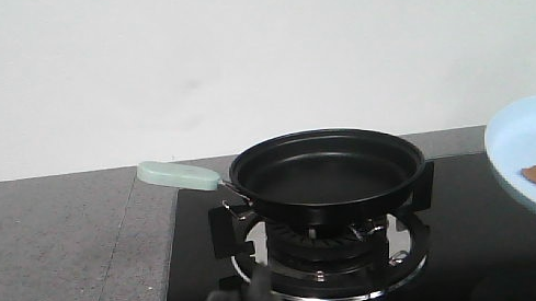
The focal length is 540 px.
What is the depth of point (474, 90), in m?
0.735
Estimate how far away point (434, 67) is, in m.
0.715
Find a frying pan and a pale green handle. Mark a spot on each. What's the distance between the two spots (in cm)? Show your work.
Frying pan: at (323, 177), depth ≈ 50.5 cm
Pale green handle: at (175, 175), depth ≈ 41.5 cm
Offset in the image plane ≈ 12.7 cm
Depth offset = 50.5 - 41.5 = 9.0 cm
Distance = √(offset in the image plane² + depth offset²) = √(12.7² + 9.0²) = 15.6 cm
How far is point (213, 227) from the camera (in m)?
0.461
